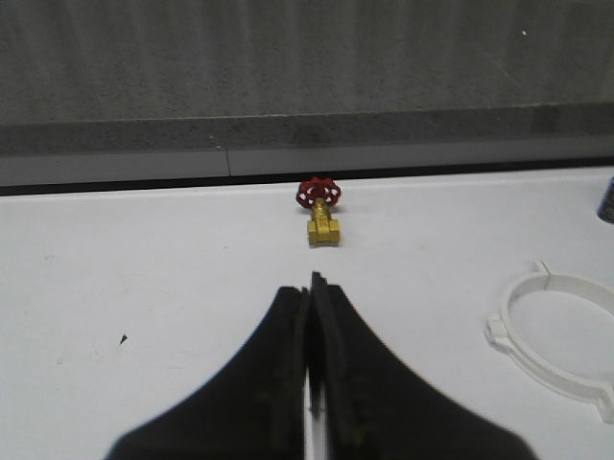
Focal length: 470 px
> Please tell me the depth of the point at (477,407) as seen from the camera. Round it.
Approximately 0.36 meters.
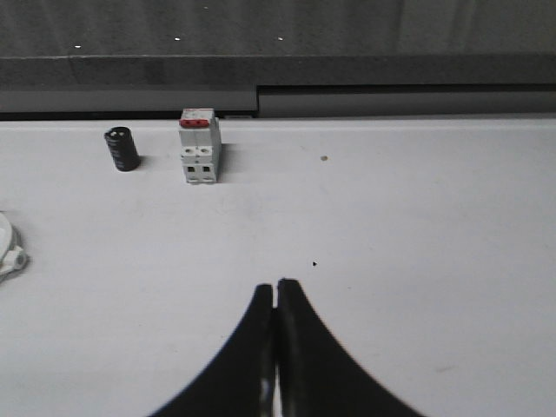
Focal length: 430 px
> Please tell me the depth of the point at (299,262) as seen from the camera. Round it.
Approximately 0.41 meters.
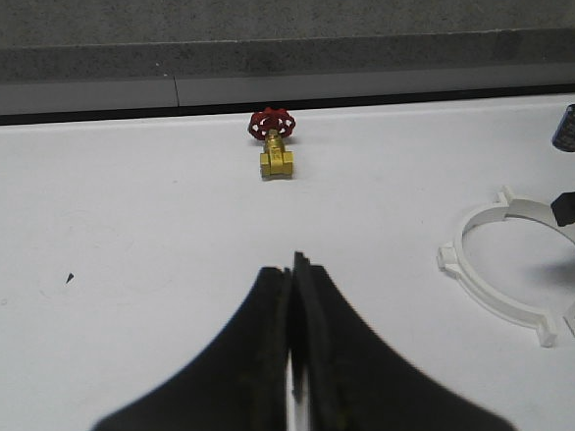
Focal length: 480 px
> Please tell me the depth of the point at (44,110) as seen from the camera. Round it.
Approximately 0.56 meters.
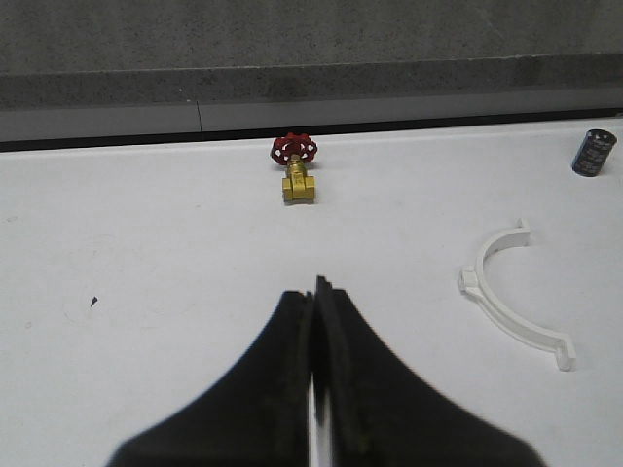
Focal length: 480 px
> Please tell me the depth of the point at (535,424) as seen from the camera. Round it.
Approximately 0.34 meters.
